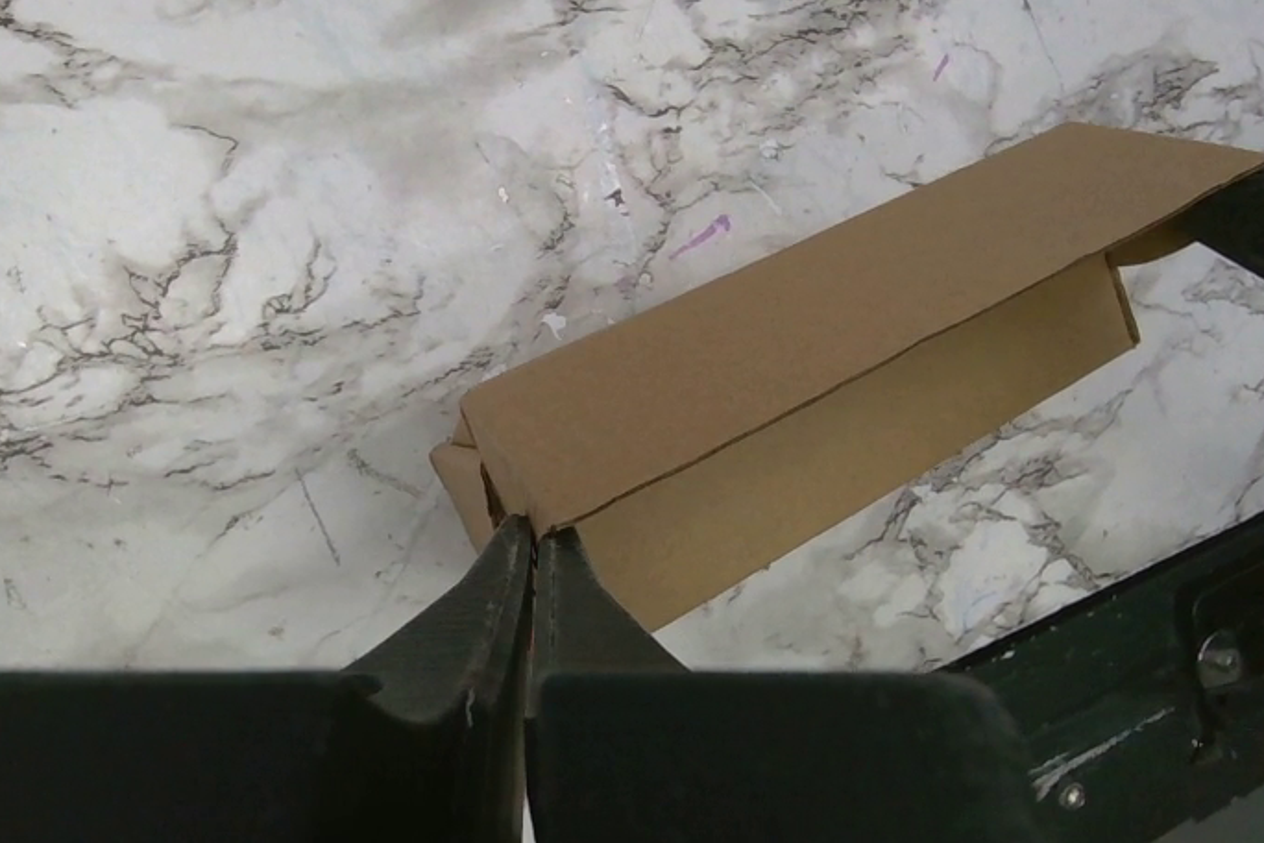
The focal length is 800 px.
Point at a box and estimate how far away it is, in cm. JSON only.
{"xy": [716, 426], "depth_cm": 15.3}
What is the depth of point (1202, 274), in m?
0.356
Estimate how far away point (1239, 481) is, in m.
0.374
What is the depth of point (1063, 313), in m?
0.220
